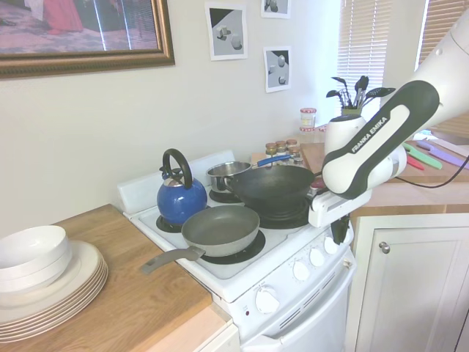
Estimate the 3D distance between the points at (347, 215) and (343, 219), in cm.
1.7
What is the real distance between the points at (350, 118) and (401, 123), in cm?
18.7
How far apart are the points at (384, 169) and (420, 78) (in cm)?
18.3
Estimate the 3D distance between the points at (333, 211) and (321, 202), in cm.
5.6
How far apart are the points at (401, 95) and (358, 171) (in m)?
0.141
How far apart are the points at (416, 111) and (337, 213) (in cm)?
35.2
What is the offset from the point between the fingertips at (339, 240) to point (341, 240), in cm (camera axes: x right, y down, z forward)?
-0.2, -0.4, -1.6
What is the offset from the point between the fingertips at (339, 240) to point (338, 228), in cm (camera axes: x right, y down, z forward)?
-1.7, -4.1, -3.7
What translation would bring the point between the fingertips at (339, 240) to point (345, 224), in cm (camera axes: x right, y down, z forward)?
0.4, -5.1, -3.2
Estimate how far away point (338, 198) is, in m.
0.692
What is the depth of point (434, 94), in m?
0.394
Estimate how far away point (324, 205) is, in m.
0.671
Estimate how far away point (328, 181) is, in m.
0.557
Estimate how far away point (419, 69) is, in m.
0.419
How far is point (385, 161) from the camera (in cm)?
54.2
